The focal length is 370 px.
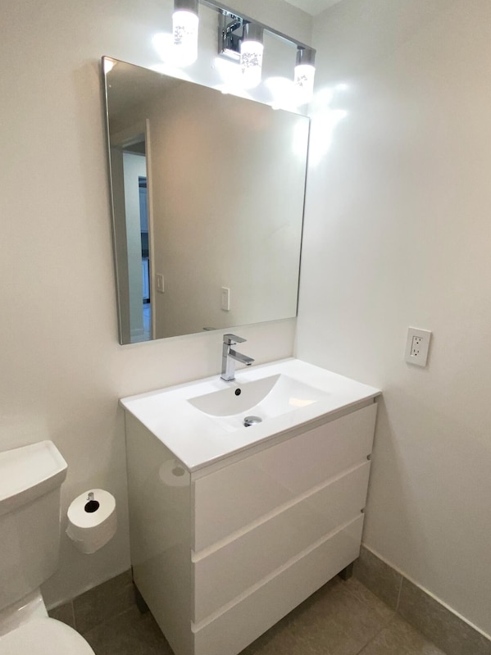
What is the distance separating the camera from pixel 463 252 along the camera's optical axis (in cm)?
117

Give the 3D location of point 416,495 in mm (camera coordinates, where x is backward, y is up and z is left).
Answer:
(-1393, -628, -639)

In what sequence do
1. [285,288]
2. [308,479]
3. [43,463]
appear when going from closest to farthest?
[43,463] < [308,479] < [285,288]

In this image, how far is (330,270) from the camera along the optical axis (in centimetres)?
159

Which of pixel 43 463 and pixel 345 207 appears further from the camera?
pixel 345 207

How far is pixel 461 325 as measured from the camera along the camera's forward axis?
1.20m

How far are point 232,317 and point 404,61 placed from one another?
1071 millimetres

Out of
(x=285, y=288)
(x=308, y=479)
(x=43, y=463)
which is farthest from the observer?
(x=285, y=288)

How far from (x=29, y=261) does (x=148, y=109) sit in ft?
2.00

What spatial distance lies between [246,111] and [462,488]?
5.13ft

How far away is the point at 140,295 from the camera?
1.30 metres

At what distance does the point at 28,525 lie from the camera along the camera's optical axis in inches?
39.7

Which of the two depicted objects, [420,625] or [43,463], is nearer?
[43,463]

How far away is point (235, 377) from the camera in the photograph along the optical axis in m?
1.55

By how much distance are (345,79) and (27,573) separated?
194 centimetres

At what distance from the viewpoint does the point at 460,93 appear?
113 cm

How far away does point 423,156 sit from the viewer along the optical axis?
1226 millimetres

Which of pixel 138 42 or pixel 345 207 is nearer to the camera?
pixel 138 42

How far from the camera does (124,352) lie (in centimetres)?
131

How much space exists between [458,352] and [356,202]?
2.15ft

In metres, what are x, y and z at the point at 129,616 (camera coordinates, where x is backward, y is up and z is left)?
(-1.45, -1.13, 0.45)

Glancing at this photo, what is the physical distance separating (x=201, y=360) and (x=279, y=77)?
46.2 inches

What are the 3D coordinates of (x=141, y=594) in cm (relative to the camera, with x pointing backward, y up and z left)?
(-145, -105, 41)
